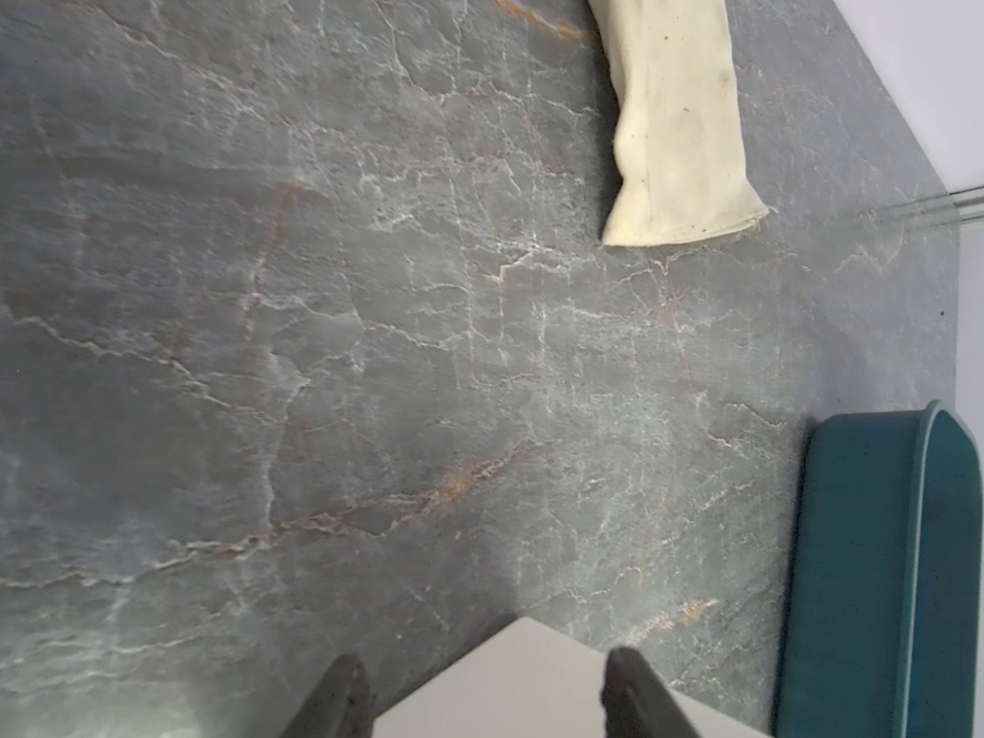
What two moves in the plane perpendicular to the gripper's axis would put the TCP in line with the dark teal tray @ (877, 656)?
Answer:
21.2 centimeters right; 16.0 centimeters down
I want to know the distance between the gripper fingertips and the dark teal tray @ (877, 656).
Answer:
~29.4 centimeters
